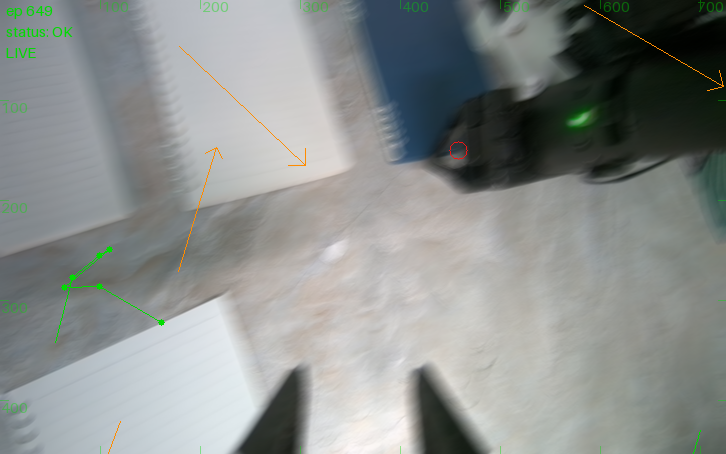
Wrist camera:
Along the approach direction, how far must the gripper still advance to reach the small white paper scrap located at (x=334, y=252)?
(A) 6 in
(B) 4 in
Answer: (A) 6 in
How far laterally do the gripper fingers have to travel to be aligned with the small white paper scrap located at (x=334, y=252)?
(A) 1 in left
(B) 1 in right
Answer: (A) 1 in left
